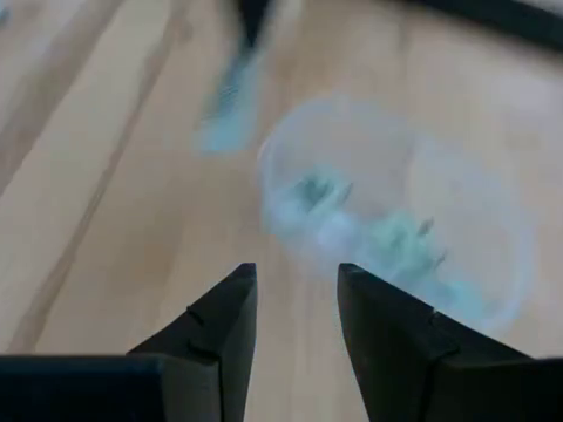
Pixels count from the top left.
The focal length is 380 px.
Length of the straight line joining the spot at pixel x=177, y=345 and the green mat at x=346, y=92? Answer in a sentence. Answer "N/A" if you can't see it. N/A
In this picture, how far from the camera is the bin at x=398, y=229? Answer in a sentence. Answer "N/A" if you can't see it. I'd estimate 249 mm.
